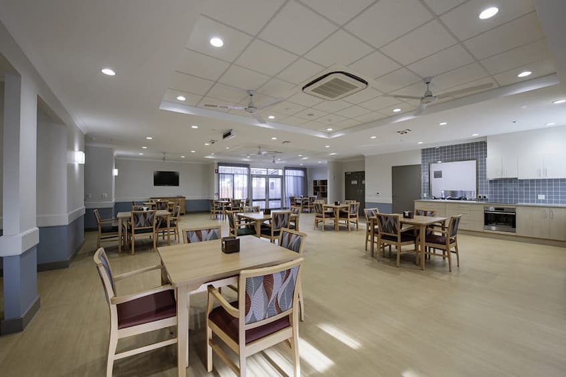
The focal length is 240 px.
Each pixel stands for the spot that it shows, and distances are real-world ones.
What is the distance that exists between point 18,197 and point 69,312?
1.33 metres

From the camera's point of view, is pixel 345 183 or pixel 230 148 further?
pixel 345 183

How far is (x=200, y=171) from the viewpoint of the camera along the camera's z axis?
1320 centimetres

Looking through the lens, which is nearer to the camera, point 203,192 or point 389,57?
point 389,57

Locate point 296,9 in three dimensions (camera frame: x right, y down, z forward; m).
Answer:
(0.12, -1.54, 2.09)

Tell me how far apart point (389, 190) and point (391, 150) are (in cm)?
159

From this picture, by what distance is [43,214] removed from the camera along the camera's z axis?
151 inches

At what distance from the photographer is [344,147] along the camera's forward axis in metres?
8.39

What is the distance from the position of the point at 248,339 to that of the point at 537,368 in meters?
2.17

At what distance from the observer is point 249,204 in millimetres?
11906

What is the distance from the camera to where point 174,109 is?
4383mm

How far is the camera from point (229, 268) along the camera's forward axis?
1814 millimetres

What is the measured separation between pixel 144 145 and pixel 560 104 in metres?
9.99

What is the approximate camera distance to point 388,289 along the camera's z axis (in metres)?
3.25

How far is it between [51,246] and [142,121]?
272 cm

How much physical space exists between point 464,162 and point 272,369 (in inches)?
321

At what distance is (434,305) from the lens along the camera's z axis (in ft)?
9.10

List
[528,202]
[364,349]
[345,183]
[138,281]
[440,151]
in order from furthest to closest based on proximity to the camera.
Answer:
[345,183], [440,151], [528,202], [138,281], [364,349]

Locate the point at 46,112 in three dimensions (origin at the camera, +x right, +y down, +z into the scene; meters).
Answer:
(-3.43, -1.10, 3.54)

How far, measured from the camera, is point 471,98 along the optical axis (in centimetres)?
404

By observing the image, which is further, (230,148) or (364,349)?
(230,148)

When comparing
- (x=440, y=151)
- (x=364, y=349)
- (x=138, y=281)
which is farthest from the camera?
(x=440, y=151)

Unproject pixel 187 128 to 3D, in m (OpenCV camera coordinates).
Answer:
(-2.22, -1.39, 5.67)
